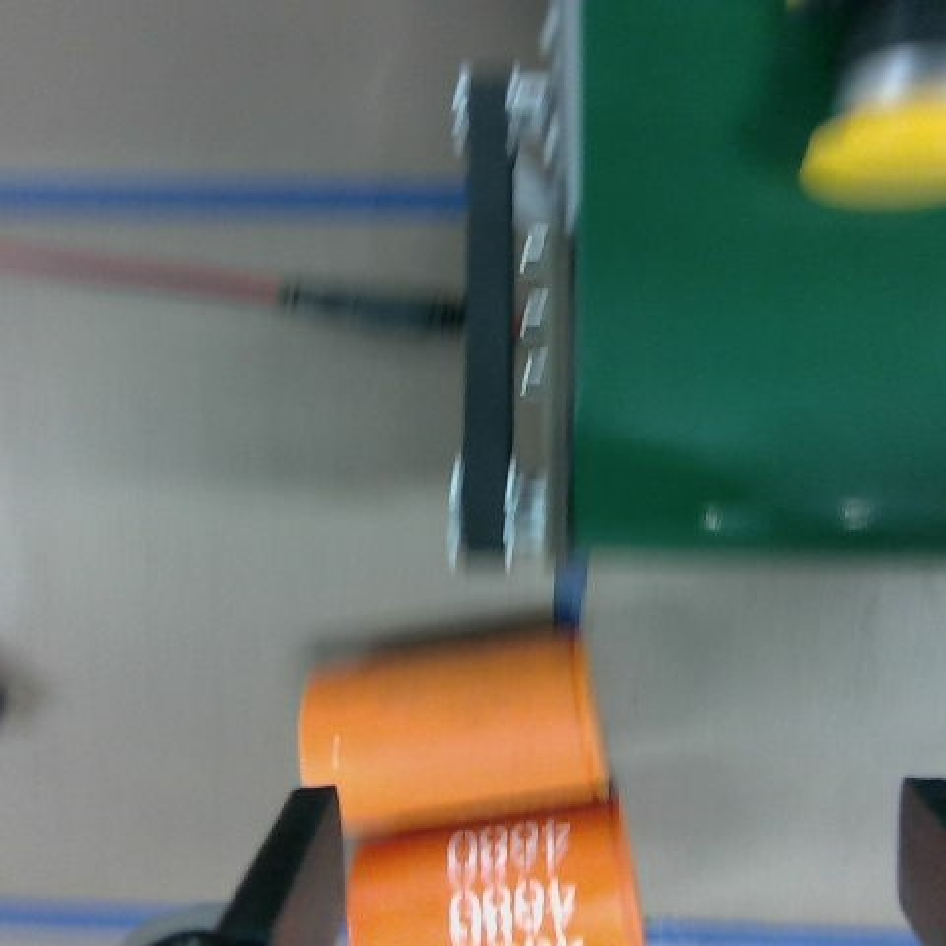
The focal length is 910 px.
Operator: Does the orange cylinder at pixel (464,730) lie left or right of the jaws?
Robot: left
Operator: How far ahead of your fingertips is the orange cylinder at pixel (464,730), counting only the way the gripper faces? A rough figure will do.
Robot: approx. 3 in
